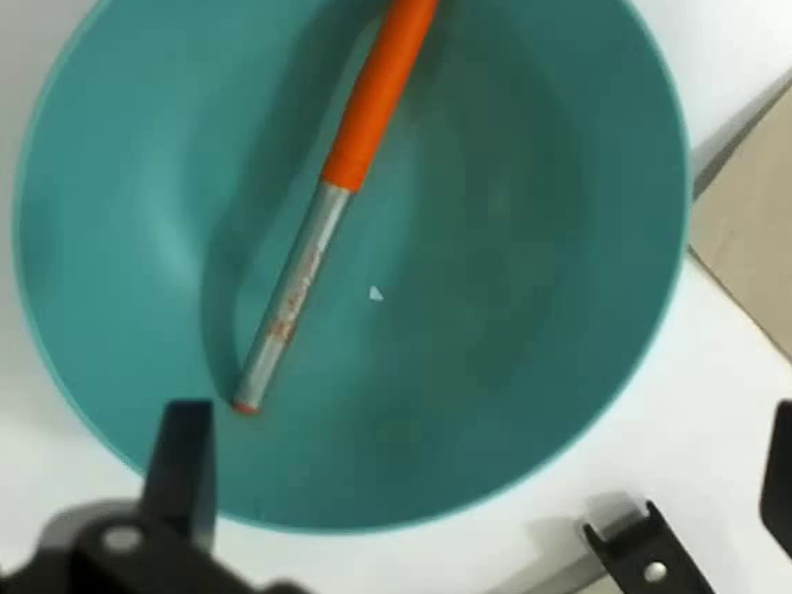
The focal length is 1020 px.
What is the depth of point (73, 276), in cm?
27.2
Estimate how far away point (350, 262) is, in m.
0.329
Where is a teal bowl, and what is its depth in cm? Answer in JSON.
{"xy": [506, 254], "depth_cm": 32.2}
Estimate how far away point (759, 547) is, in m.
0.394
